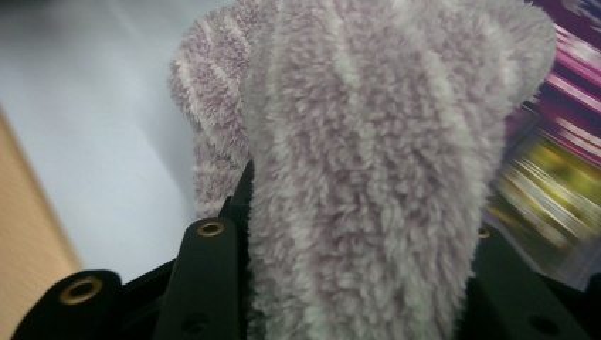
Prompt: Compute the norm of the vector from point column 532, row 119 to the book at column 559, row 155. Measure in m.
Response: approx. 0.020 metres

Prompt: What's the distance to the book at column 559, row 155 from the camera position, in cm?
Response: approx. 13.7 centimetres

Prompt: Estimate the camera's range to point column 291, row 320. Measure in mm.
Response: approx. 61 millimetres

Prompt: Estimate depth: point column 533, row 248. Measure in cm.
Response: approx. 11.5 centimetres

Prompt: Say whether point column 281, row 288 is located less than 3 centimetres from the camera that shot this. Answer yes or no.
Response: no

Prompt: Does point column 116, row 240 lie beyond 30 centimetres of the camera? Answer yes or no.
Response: no

